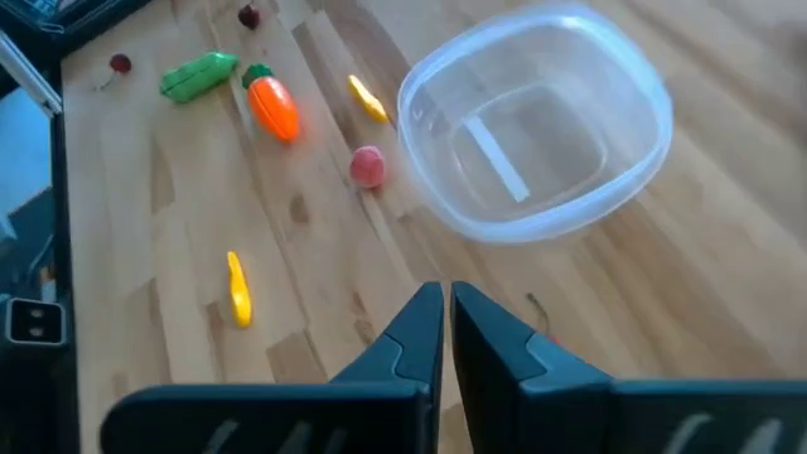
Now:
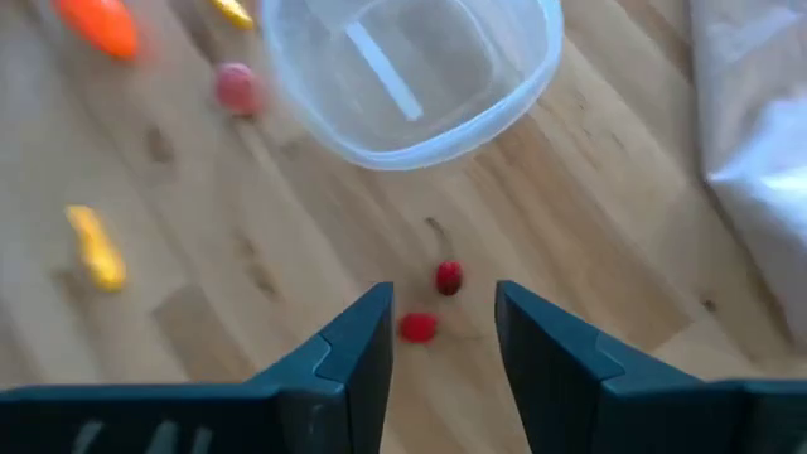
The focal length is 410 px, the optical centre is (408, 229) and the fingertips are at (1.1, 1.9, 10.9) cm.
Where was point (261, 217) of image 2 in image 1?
[372, 277]
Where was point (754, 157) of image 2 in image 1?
out of view
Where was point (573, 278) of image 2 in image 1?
[678, 362]
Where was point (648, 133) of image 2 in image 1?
[776, 225]
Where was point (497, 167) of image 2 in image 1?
[603, 250]
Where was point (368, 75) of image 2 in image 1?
[482, 160]
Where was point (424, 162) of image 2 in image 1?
[527, 236]
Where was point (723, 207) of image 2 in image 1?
out of view
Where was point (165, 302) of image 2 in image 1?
[280, 342]
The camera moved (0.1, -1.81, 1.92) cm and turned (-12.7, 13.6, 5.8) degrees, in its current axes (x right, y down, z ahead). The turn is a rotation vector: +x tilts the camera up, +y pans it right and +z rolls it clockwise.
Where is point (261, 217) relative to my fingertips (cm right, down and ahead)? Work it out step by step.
Match in image 1: (372, 277)
Lens distortion: small
With the camera's turn undone = (372, 277) rotated by (12.7, -13.6, -5.8) degrees = (271, 194)
Shift in y = 194 - 217 = -23 px
Pixels from centre = 194 - 229 = -35 px
Depth = (focal length * move down - pixels from centre * move ahead) / shift = (410 * (-1.81) - (-35) * 1.92) / (-23) = (-742.1 - (-67.2)) / (-23) = -674.9 / (-23) = 29.3 cm
Right of the camera = (x - centre x) * depth / focal length = (261 - 408) * 29.3 / 410 = -10.5 cm
Down from the camera = (y - centre y) * depth / focal length = (217 - 229) * 29.3 / 410 = -0.9 cm
Offset = (right, down, depth) - fingertips = (-10.5, -0.9, 29.3) - (1.1, 1.9, 10.9) = (-11.6, -2.8, 18.4) cm
Would closing now pinch that exact spot? no
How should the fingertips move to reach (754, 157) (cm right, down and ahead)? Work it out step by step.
Match in image 1: out of view, so can't triangulate
Depth ≈ 25.7 cm
Right of the camera ≈ 22.0 cm
Down from the camera ≈ -4.6 cm
Offset = (right, down, depth) - fingertips = (22.0, -4.6, 25.7) - (1.1, 1.9, 10.9) = (20.9, -6.5, 14.8) cm
Would closing now pinch that exact spot? no
